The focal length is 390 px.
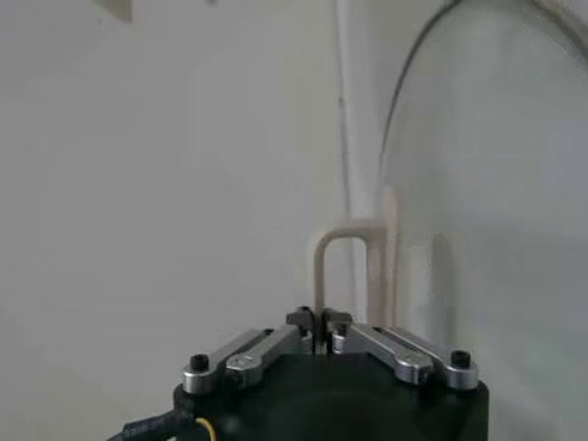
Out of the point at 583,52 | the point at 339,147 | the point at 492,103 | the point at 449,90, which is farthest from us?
the point at 339,147

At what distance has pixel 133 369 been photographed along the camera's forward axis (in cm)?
59.6

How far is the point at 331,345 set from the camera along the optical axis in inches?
8.31

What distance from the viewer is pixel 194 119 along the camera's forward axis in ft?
1.78

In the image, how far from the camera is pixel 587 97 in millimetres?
120

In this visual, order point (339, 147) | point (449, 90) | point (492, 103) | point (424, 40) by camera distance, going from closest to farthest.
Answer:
1. point (492, 103)
2. point (449, 90)
3. point (424, 40)
4. point (339, 147)

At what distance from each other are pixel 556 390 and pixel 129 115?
1.809 feet

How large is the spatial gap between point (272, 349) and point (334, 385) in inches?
1.35

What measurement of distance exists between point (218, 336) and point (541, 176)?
527 mm

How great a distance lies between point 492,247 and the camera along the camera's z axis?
18.2 centimetres

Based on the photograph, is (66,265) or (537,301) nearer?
(537,301)

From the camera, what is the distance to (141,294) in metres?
0.58

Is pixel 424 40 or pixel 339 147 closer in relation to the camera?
pixel 424 40

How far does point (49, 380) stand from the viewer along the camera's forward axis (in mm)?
596

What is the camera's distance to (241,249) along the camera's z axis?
57.1 centimetres

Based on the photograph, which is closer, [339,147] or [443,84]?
[443,84]

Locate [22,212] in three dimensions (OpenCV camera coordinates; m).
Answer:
(-0.385, -0.011, 0.555)

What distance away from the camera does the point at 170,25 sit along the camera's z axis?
1.722 ft

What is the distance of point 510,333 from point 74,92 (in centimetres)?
57.9

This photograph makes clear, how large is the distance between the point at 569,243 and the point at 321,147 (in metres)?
0.44

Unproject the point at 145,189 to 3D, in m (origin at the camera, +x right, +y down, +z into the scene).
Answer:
(-0.210, -0.043, 0.556)

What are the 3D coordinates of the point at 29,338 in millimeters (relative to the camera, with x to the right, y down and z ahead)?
(-396, 176, 585)

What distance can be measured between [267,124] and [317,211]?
14.1 cm
